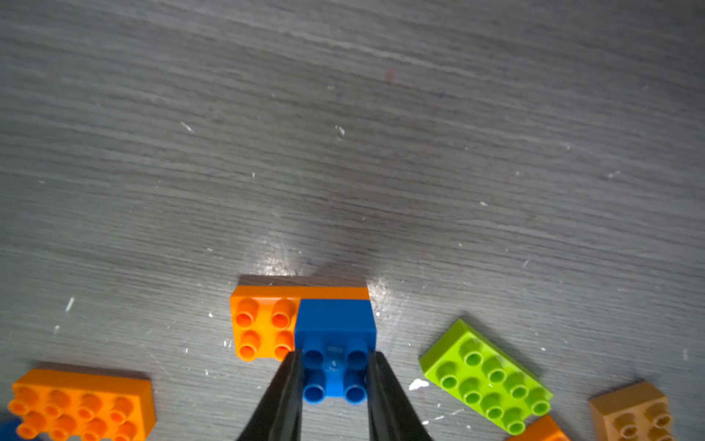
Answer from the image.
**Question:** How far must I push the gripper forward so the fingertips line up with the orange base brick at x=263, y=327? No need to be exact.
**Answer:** 2 cm

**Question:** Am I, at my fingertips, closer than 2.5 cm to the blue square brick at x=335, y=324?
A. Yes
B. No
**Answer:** A

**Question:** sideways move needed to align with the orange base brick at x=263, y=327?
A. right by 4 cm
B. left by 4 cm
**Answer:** B

